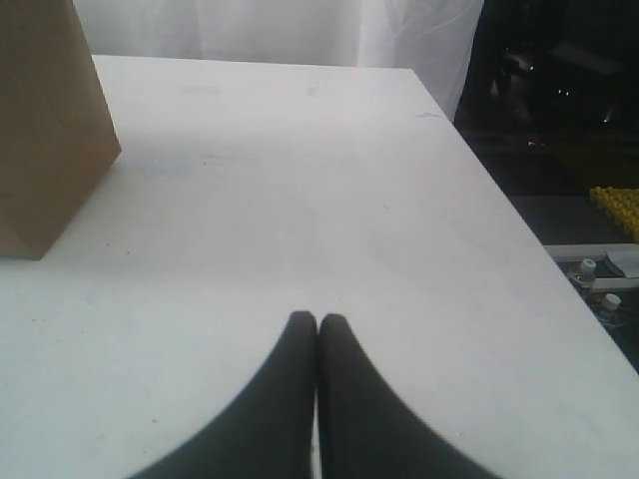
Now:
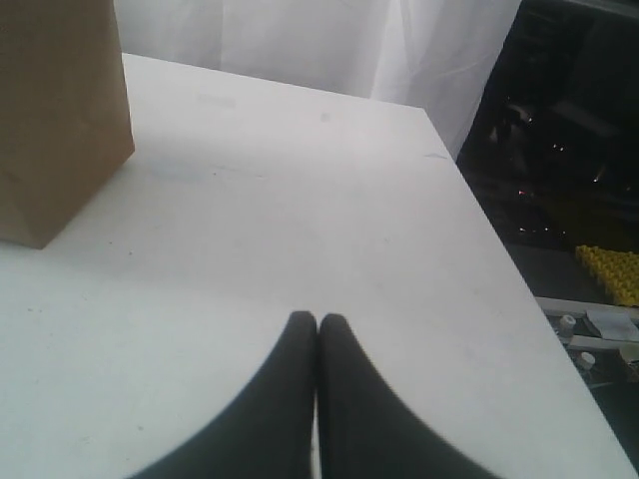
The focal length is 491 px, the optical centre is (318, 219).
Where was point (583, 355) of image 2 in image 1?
[608, 297]
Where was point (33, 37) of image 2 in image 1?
out of view
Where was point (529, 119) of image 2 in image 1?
[530, 67]
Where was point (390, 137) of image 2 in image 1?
[380, 102]
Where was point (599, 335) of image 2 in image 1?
[622, 275]
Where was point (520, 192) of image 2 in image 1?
[530, 142]
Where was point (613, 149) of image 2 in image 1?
[618, 85]
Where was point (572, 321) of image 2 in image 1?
[592, 265]
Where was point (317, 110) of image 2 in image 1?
[302, 85]
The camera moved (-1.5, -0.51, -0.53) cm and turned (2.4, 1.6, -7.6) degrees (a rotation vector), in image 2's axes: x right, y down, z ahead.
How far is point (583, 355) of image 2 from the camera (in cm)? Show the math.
Same point in image 1: (608, 297)
Lens distortion: small
With the camera's turn undone = (608, 297) rotated by (-2.4, -1.6, 7.6) degrees = (578, 353)
Parallax in x = 578 - 583 = -5 px, too small to triangulate
Depth: about 115.8 cm
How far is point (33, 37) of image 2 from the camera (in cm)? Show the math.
Same point in image 1: out of view, so can't triangulate
Depth: about 27.3 cm
